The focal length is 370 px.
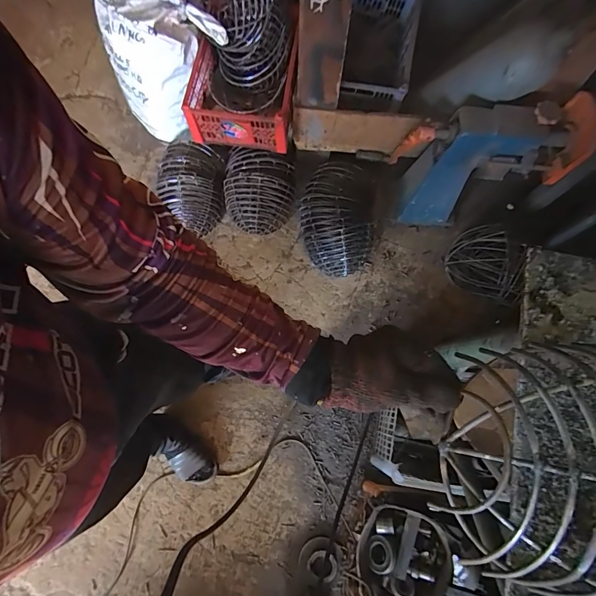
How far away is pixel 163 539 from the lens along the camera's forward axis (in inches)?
42.86

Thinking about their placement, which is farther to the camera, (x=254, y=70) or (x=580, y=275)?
(x=254, y=70)

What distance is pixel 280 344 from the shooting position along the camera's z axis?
0.355 m

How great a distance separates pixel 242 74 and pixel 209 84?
114 mm

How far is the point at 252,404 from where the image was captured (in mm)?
1209

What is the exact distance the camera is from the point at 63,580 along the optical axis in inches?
41.56

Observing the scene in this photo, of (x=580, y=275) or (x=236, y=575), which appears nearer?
(x=580, y=275)

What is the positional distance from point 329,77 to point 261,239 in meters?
0.524

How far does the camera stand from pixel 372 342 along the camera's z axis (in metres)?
0.369

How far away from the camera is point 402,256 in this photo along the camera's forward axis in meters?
1.344

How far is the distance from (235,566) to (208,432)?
1.298 feet

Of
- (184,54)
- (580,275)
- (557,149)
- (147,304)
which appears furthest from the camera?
(184,54)

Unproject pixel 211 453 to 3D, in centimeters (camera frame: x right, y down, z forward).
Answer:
(-27.3, 49.7, 116.2)

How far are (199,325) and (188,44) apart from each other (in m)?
1.166

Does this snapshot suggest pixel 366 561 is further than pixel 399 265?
No

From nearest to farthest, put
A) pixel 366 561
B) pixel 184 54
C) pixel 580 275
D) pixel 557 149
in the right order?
pixel 580 275 → pixel 366 561 → pixel 557 149 → pixel 184 54

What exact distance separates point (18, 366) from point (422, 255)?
1.252 m

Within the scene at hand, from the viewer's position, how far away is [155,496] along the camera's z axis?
3.669 feet

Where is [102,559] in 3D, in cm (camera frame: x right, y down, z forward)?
(-58.2, 78.0, 107.0)

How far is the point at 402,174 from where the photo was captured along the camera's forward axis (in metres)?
1.395

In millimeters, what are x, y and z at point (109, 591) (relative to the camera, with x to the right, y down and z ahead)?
(-548, 856, 1041)

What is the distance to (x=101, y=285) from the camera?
0.308 m

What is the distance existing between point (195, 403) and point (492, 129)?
3.819 ft
